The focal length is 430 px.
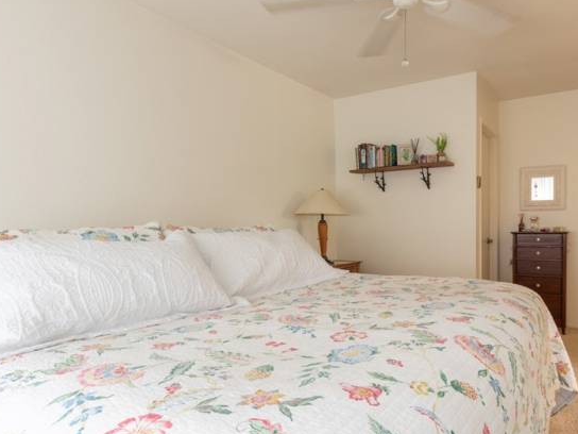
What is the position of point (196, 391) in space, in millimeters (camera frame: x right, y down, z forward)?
(-170, 325, 804)

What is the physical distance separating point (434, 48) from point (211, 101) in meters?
1.54

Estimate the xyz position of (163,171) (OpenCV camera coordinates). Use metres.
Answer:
(-0.71, -0.25, 2.50)

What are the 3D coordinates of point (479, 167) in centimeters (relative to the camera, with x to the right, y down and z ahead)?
(159, -41, 345)

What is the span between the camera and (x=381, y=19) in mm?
1876

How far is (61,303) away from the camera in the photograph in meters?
1.23

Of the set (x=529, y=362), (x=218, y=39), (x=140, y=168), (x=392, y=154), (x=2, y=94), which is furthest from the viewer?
(x=392, y=154)

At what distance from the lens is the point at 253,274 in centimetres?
194

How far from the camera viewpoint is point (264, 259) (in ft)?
6.67

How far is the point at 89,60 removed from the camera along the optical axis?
7.14 ft

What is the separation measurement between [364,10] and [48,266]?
2.02 m

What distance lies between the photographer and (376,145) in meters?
3.83

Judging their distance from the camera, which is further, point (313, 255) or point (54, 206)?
point (313, 255)

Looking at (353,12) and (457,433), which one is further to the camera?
(353,12)

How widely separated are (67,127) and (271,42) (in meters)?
1.38

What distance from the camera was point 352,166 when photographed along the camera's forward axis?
4027 mm

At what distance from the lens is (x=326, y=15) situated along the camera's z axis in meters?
2.45

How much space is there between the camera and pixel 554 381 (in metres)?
1.74

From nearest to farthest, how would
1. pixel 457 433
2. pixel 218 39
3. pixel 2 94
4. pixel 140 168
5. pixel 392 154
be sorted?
pixel 457 433 → pixel 2 94 → pixel 140 168 → pixel 218 39 → pixel 392 154

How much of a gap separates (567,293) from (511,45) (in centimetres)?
244

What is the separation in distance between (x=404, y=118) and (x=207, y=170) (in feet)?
6.13

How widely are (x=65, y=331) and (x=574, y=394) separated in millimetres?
2088

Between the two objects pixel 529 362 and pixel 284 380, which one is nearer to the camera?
pixel 284 380
